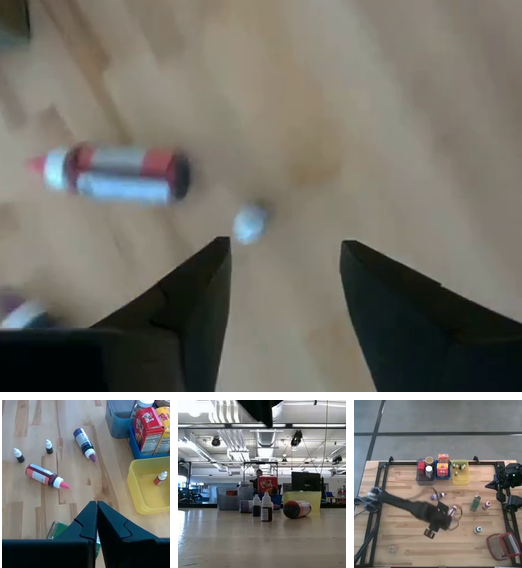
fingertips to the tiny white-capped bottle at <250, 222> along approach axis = 14 cm
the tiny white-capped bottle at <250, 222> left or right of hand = left
